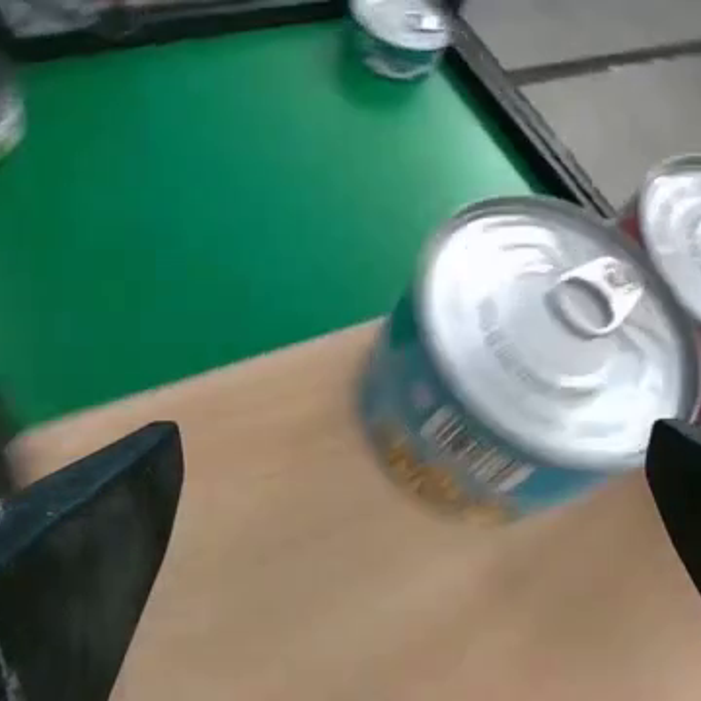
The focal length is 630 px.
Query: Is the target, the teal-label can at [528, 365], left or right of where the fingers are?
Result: Right.
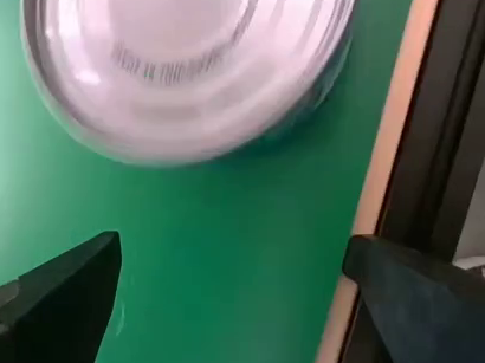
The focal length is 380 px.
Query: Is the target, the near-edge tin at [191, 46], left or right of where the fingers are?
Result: Left.
